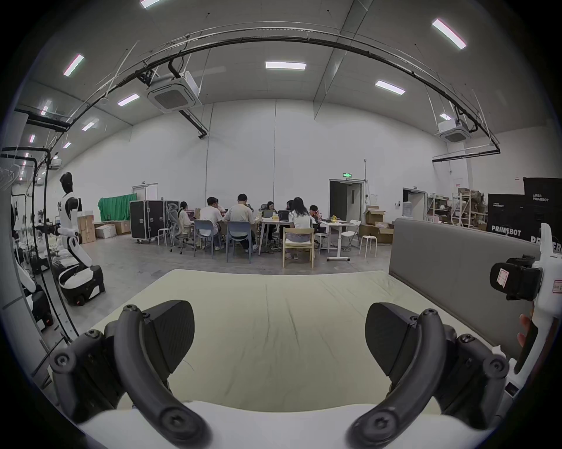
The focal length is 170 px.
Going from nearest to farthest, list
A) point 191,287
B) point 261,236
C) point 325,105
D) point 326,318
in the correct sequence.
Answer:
point 326,318, point 191,287, point 261,236, point 325,105

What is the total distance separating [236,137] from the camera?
5.678 meters

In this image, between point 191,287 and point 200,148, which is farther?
point 200,148

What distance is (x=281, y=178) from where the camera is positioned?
5.937m

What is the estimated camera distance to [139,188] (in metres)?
5.663

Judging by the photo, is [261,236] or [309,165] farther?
[309,165]

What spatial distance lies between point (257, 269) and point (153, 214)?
403.5cm

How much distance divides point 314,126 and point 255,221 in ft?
15.924

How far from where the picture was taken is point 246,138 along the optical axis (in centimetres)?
569.9

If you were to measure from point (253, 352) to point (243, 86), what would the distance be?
6996mm

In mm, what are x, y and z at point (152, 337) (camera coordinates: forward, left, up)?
(61, 72, -63)

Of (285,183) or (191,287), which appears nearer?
(191,287)

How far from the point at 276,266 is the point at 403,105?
8014 mm

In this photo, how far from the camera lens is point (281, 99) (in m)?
5.539

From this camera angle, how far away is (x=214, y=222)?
10.747 feet

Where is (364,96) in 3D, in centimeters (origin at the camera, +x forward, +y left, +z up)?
(470.7, -326.8, 507.5)

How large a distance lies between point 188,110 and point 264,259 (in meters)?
4.969

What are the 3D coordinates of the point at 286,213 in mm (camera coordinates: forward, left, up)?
(3762, -121, 258)

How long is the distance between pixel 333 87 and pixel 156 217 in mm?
7635

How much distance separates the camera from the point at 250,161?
581.4 centimetres

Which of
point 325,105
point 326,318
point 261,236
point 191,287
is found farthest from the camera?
point 325,105

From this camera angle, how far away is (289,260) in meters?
3.329

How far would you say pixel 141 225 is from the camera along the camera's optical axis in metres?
3.814
